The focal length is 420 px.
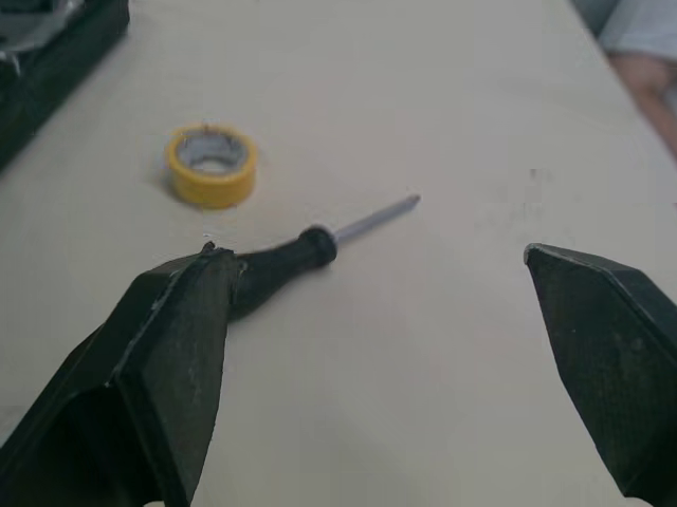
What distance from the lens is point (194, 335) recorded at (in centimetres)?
7.0

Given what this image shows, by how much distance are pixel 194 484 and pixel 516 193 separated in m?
0.294

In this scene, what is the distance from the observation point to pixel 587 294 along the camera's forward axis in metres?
0.074

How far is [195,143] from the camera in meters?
0.237

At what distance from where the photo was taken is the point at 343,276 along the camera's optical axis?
218 mm

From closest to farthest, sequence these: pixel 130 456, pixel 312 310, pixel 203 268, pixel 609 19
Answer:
pixel 130 456 → pixel 203 268 → pixel 312 310 → pixel 609 19

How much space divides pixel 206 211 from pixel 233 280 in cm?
13.9

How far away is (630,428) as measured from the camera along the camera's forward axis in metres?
0.063

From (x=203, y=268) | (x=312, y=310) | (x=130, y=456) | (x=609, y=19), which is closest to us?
(x=130, y=456)

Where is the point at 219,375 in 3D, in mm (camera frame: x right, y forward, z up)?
(-24, 83, -24)

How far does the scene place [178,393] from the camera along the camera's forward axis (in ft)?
0.207

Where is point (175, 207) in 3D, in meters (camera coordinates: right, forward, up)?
(-0.090, 0.226, 0.025)

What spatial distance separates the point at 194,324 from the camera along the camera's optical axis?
0.070 metres

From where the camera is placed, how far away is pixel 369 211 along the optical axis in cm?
25.7

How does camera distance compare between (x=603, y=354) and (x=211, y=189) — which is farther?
(x=211, y=189)

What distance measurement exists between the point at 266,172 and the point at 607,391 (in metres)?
0.224

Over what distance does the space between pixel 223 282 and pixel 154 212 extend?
152mm

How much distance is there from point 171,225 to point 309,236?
7.3 cm

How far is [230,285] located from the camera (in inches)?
3.79

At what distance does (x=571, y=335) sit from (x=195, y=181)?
188 mm

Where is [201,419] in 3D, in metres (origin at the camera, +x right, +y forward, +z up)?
(-0.024, 0.071, -0.029)

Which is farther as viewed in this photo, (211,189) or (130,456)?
(211,189)

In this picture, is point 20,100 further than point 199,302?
Yes
